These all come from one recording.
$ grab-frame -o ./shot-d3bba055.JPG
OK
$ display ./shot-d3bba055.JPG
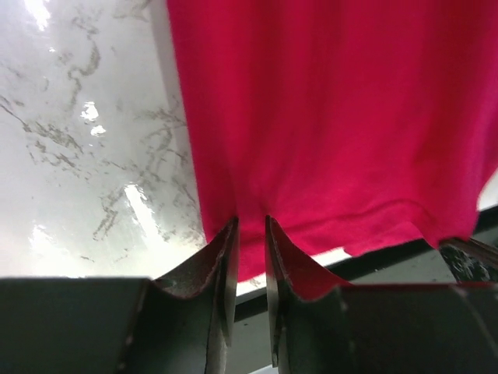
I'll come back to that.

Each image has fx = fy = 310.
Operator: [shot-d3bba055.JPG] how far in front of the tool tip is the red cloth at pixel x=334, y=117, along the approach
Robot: About 2.3 cm along the axis.
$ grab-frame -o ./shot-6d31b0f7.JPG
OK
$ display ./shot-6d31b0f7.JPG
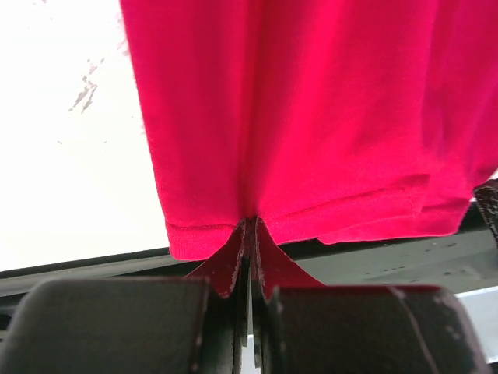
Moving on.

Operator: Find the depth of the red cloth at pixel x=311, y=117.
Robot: I'd say 12.8 cm.
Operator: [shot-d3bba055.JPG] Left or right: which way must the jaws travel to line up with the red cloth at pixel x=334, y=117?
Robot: Going by the photo, right.
